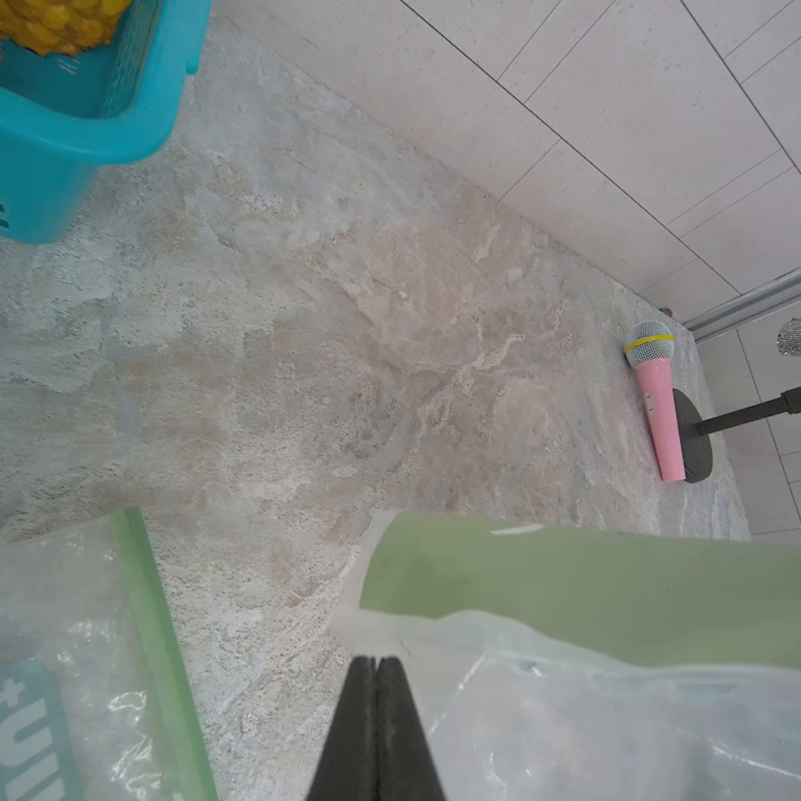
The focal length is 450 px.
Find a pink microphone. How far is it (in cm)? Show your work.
Position in the image: (650, 348)
Endpoints: (647, 322), (660, 473)
Span in pixels = √((660 − 647)² + (473 − 322)²) = 152 px
Real span ≈ 16.5 cm
Depth = focal length × real span / span in pixels = 450 × 16.5 / 152 = 48.8 cm
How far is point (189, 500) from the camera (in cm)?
21.8
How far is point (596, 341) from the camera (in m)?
0.515
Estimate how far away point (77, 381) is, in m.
0.205
